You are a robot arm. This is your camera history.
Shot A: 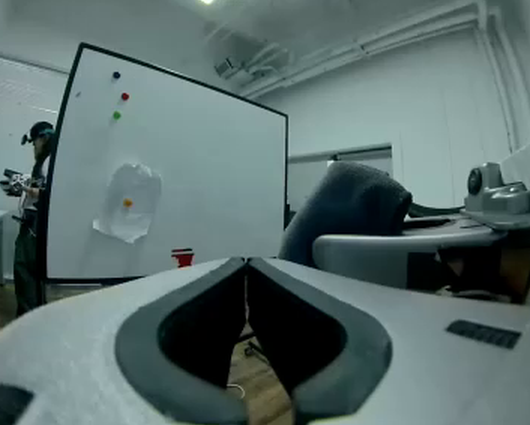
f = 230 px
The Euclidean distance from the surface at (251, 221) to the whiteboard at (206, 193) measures 0.31 m.
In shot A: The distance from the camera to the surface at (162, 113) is 0.82 m.
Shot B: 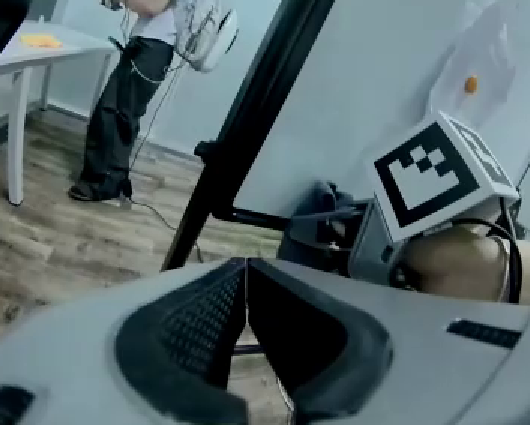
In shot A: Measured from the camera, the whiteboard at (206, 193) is 1.02 m away.
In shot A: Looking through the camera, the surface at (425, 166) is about 1.94 m away.
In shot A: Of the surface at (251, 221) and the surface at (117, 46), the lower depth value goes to the surface at (251, 221).
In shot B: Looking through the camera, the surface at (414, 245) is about 0.14 m away.
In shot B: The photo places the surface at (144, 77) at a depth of 0.84 m.
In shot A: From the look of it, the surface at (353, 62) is 2.31 m from the camera.
